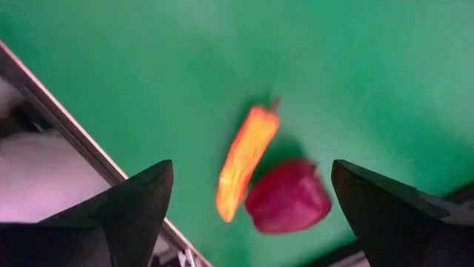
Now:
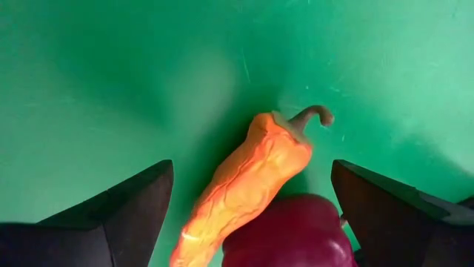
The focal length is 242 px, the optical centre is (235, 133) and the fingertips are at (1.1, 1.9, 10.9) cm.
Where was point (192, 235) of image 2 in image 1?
[225, 180]
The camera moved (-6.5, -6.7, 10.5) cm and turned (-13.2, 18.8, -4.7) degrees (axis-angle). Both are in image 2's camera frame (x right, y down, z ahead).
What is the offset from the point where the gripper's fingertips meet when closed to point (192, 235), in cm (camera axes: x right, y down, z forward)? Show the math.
In image 1: (225, 180)
Lens distortion: small
Corrected for the turn = (225, 180) rotated by (13.2, -18.8, 4.7) degrees = (140, 120)
Disparity in y = 120 - 235 = -115 px
Pixels from centre = 120 - 133 = -13 px
Depth = (focal length * move down - pixels from centre * move ahead) / disparity = (242 * (-6.7) - (-13) * 10.5) / (-115) = (-1621.4 - (-136.5)) / (-115) = -1484.9 / (-115) = 12.9 cm
Right of the camera = (x - centre x) * depth / focal length = (192 - 235) * 12.9 / 242 = -2.3 cm
Down from the camera = (y - centre y) * depth / focal length = (235 - 133) * 12.9 / 242 = 5.4 cm
From the fingertips = (right, down, depth) - fingertips = (-2.3, 5.4, 12.9) - (1.1, 1.9, 10.9) = (-3.4, 3.5, 2.0) cm
Between the fingers? no
